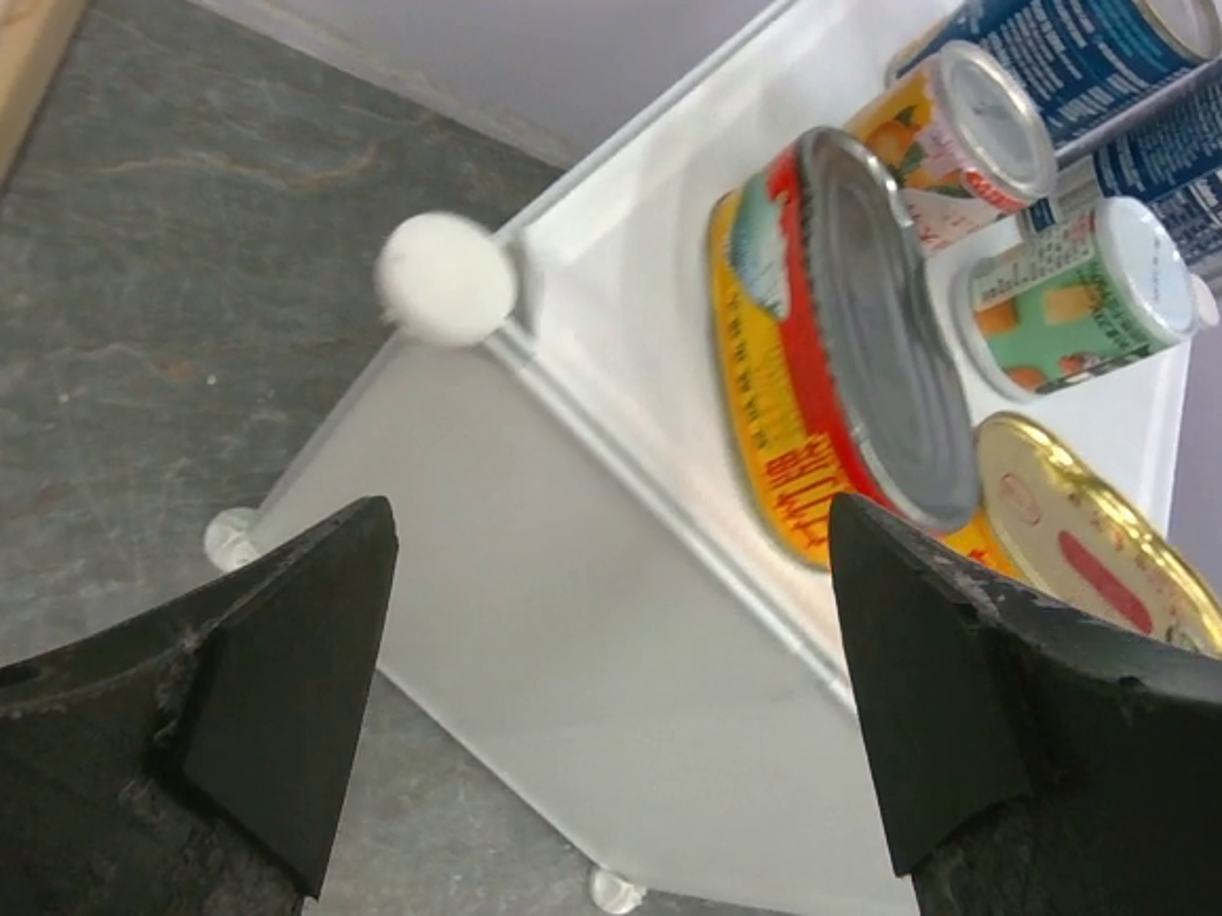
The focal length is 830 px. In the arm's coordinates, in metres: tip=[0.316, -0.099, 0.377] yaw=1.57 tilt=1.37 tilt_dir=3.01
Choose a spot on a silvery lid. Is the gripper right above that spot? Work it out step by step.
Silvery lid: pixel (900, 393)
Spot straight below the gripper: (238, 707)
Gap right in the picture: about 0.110 m
Gap up in the picture: about 0.060 m
Picture right, in the arm's axes = (cos(yaw), sin(yaw)) = (cos(1.57), sin(1.57)) = (0.001, 1.000)
Picture up, in the arm's axes = (-sin(yaw), cos(yaw)) = (-1.000, 0.001)
Move = gap right * picture right + gap up * picture up = 0.110 * (0.001, 1.000) + 0.060 * (-1.000, 0.001) = (-0.060, 0.110) m
New position = tip + move = (0.316, -0.099) + (-0.060, 0.110) = (0.256, 0.011) m
Length of the move = sqrt((-0.060)^2 + 0.110^2) = 0.125 m
Lined up (within 0.02 m)? 0.125 >= 0.02, so no
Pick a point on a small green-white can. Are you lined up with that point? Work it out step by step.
Small green-white can: pixel (1098, 294)
Spot straight below the gripper: (238, 707)
Gap right in the picture: about 0.221 m
Gap up in the picture: about 0.125 m
Picture right, in the arm's axes = (cos(yaw), sin(yaw)) = (cos(1.57), sin(1.57)) = (0.001, 1.000)
Picture up, in the arm's axes = (-sin(yaw), cos(yaw)) = (-1.000, 0.001)
Move = gap right * picture right + gap up * picture up = 0.221 * (0.001, 1.000) + 0.125 * (-1.000, 0.001) = (-0.125, 0.221) m
New position = tip + move = (0.316, -0.099) + (-0.125, 0.221) = (0.191, 0.122) m
Length of the move = sqrt((-0.125)^2 + 0.221^2) = 0.254 m
Lined up (within 0.02 m)? 0.254 >= 0.02, so no
